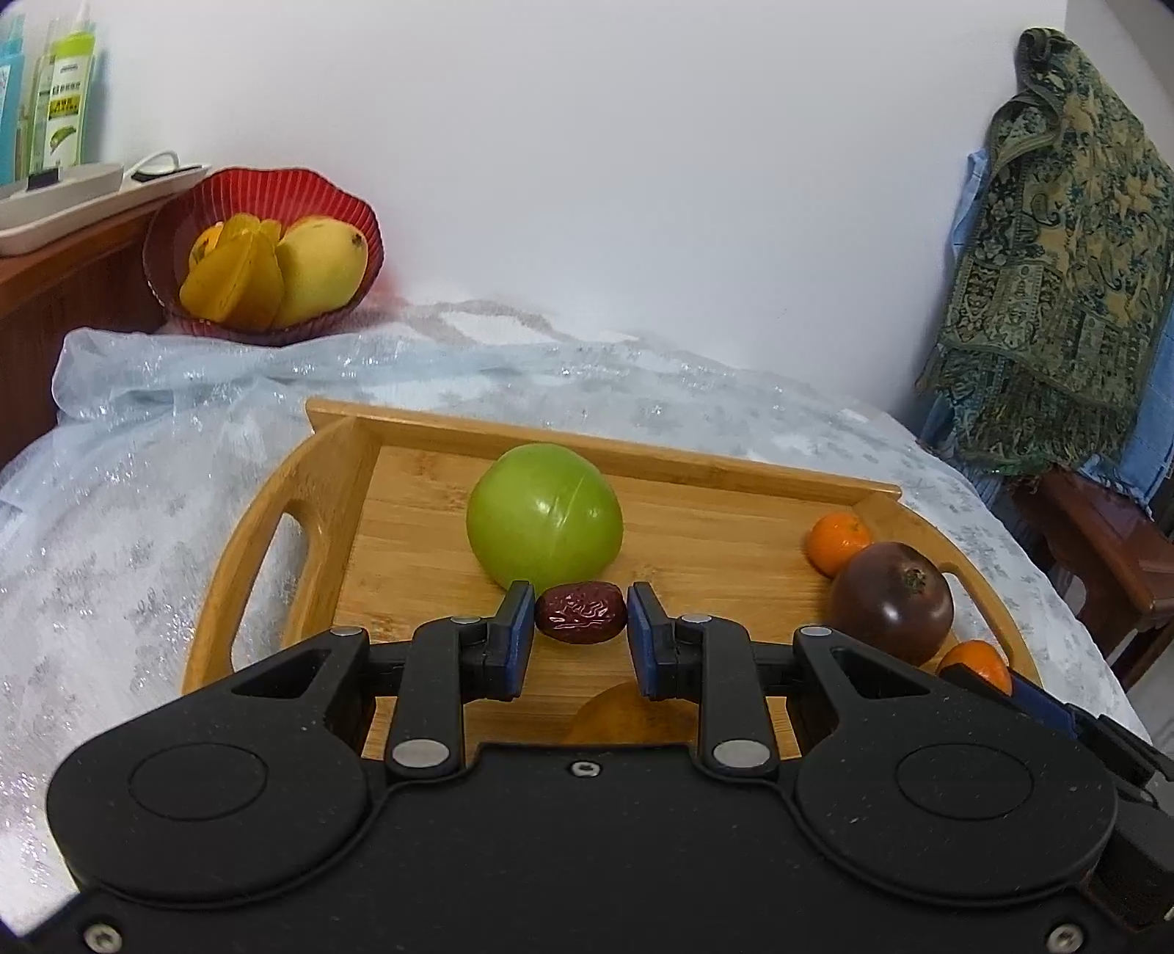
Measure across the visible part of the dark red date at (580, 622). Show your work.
Physical size: about 1.7 cm
Opposite edges: (577, 583), (583, 644)
Size in pixels = sqrt((583 - 577)^2 + (644 - 583)^2) = 61 px
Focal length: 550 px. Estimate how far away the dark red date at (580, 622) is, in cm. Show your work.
Depth = focal length * physical size / size in pixels = 550 * 1.7 / 61 = 15.3 cm
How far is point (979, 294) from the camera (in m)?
0.574
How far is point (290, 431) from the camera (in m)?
0.280
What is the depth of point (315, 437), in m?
0.227
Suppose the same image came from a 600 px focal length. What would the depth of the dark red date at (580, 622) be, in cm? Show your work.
Depth = focal length * physical size / size in pixels = 600 * 1.7 / 61 = 16.7 cm
